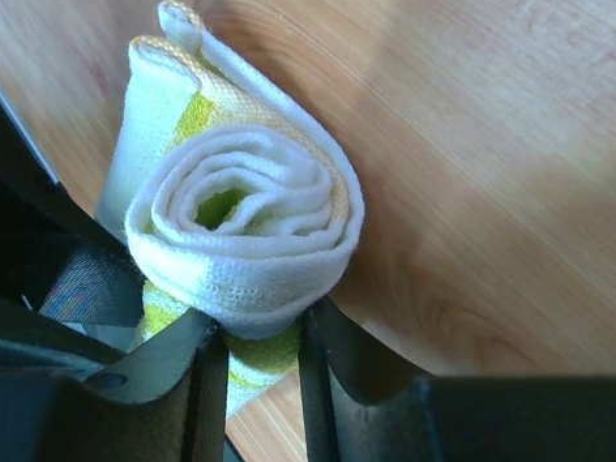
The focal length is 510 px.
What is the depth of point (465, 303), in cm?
10.8
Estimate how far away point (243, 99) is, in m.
0.125
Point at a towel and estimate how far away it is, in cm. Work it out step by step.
Pixel: (232, 197)
Edges: (146, 274), (297, 105)
Size in pixels = sqrt((297 - 146)**2 + (274 - 105)**2) = 227 px
Real size ~ 5.3 cm
Distance from the camera = focal length * real size / size in pixels = 510 * 5.3 / 227 = 11.9 cm
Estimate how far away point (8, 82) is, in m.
0.341
